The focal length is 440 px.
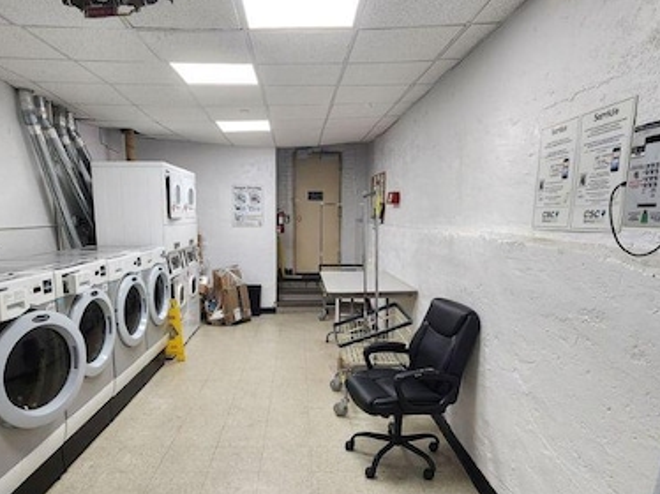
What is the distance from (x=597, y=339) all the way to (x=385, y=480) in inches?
53.9

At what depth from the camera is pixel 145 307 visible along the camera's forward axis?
3.42 meters

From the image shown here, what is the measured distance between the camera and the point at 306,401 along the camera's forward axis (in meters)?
3.23

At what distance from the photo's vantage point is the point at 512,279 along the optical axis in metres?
2.06

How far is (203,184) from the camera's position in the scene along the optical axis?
611cm

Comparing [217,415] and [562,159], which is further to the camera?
[217,415]

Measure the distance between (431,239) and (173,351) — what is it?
2605 mm

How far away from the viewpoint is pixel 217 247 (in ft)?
20.4

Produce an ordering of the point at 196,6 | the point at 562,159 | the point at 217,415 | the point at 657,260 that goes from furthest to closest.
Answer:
1. the point at 217,415
2. the point at 196,6
3. the point at 562,159
4. the point at 657,260

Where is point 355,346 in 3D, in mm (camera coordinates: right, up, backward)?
(246, -1037, -4364)

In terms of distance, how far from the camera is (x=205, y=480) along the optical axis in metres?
2.18

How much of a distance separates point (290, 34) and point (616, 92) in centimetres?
157

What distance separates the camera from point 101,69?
2914mm

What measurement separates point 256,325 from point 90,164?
261cm

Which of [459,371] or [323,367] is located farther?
[323,367]

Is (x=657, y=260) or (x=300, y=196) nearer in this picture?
(x=657, y=260)

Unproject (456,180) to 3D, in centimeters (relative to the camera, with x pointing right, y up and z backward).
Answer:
(81, 40, -299)

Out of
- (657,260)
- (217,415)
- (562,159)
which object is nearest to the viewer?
(657,260)

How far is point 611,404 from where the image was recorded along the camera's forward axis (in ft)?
4.50

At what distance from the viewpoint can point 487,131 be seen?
2.51m

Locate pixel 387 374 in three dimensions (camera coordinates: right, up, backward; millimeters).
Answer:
(345, -806, -2653)

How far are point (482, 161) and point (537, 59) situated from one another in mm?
639

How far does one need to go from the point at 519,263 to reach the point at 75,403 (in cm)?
245
